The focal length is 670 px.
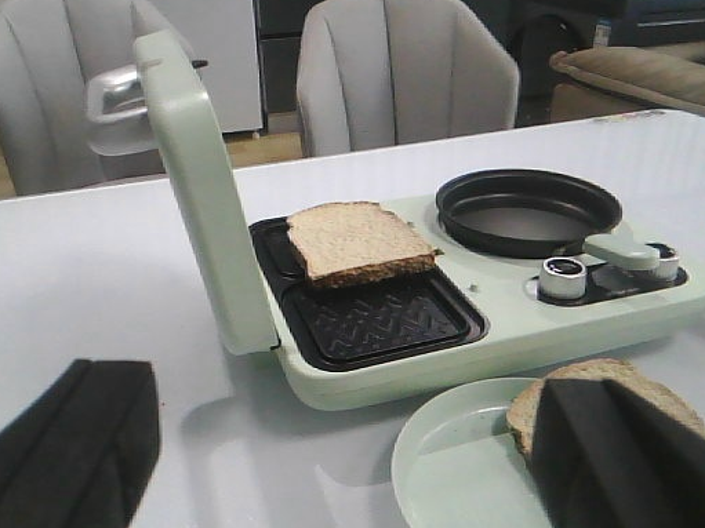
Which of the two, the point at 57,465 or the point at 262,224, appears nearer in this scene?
the point at 57,465

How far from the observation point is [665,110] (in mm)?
1136

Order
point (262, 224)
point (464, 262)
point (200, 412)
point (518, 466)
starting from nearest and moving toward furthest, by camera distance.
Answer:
point (518, 466)
point (200, 412)
point (464, 262)
point (262, 224)

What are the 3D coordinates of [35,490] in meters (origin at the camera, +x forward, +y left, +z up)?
(0.078, 0.036, -0.026)

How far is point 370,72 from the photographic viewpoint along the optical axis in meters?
1.434

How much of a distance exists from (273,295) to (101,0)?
137.5 centimetres

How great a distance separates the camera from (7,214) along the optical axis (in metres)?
0.814

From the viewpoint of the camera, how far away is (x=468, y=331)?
0.475m

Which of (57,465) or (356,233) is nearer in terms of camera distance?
(57,465)

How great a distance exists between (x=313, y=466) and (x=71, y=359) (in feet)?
0.787

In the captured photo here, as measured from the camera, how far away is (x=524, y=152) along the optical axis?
977 millimetres

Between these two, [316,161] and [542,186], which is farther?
[316,161]

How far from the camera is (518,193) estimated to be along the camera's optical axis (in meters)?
0.688

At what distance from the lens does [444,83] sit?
4.771 feet

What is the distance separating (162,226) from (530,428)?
495 mm

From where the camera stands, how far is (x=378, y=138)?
1474 mm

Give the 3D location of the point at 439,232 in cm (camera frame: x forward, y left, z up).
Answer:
(61.3, -7.9, 2.9)

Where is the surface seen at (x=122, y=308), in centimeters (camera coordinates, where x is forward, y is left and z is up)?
(62.4, 21.2, -4.1)

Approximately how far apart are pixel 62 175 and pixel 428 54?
909mm

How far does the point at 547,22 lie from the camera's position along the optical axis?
7.394ft

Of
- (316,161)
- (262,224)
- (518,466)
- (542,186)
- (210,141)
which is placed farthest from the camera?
(316,161)

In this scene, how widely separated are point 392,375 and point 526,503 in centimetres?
11.1

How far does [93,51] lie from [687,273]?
1485 millimetres
